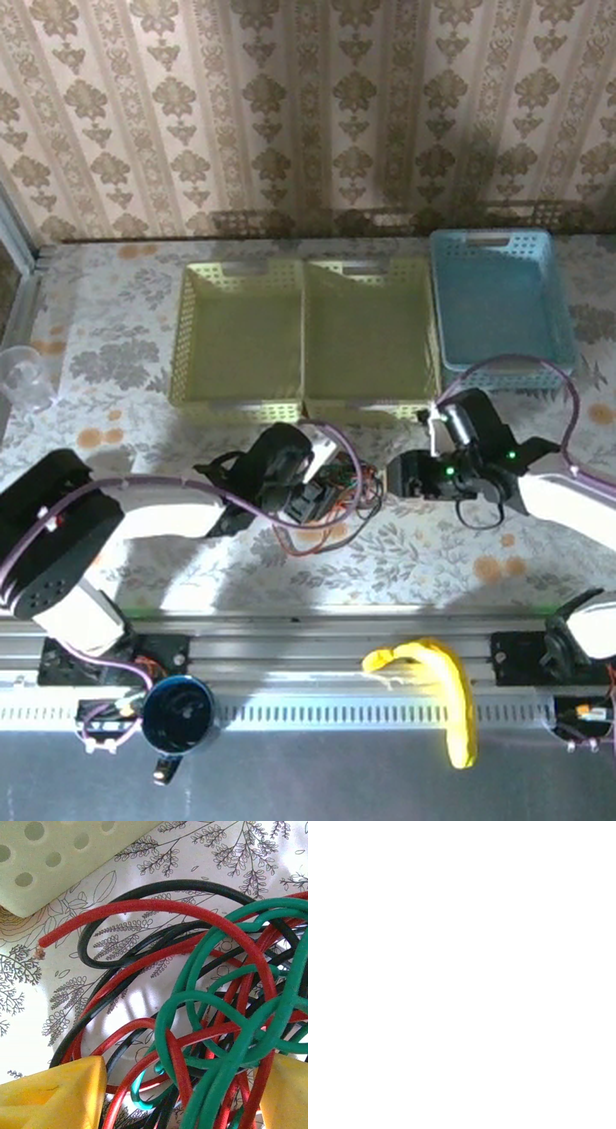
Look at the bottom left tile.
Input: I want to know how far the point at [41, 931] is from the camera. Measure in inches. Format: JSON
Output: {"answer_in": 5.1}
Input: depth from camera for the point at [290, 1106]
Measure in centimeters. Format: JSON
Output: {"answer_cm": 6.2}
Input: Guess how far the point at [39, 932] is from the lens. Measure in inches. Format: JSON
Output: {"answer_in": 5.1}
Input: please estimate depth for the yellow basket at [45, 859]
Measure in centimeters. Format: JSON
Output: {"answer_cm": 10.7}
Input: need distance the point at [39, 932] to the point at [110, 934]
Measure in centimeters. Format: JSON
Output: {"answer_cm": 3.6}
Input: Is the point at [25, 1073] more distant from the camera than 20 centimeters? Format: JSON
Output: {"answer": false}
